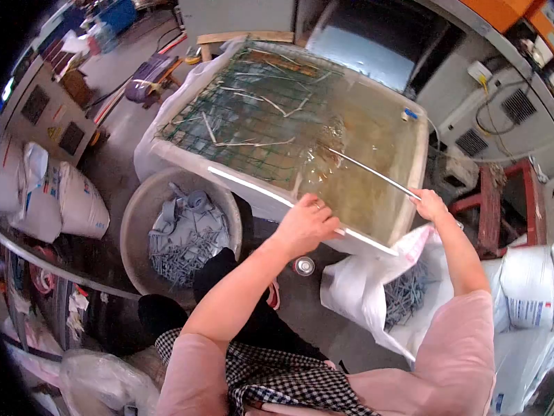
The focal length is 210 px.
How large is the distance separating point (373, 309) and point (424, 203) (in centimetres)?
28.7

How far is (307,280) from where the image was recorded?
834 mm

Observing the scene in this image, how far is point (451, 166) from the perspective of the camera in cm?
79.9

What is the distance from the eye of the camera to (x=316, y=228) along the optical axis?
1.112ft

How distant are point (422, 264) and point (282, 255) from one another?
1.907ft

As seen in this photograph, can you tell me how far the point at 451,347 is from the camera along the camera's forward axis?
0.168m

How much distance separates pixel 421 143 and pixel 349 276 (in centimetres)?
66.5

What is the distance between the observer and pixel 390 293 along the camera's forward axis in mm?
564

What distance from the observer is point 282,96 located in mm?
840

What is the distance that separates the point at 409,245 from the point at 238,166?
23.37 inches

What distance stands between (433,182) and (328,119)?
2.298 feet

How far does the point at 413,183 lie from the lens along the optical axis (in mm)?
692

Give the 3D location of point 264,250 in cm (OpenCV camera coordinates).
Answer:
(-2.1, 7.1, 35.4)

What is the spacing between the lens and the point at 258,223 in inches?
35.47

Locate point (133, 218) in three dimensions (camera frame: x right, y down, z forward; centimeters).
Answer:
(-63.4, 4.0, 78.1)

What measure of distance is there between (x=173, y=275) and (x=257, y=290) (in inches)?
26.31

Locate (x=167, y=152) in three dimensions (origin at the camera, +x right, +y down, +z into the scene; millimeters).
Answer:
(-417, -206, 705)

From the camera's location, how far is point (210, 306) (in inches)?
11.83
